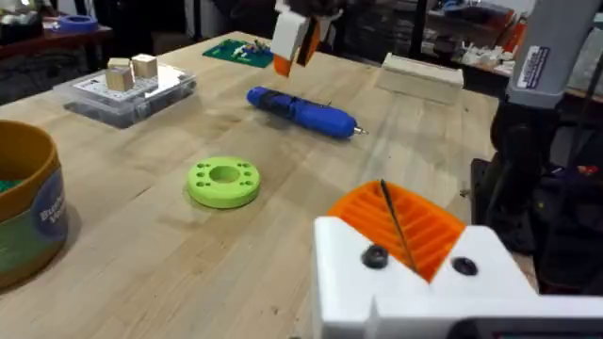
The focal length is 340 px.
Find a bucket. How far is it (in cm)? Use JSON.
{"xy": [26, 209], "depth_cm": 26.3}
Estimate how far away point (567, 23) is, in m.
0.344
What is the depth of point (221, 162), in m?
0.443
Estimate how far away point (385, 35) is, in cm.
183.5
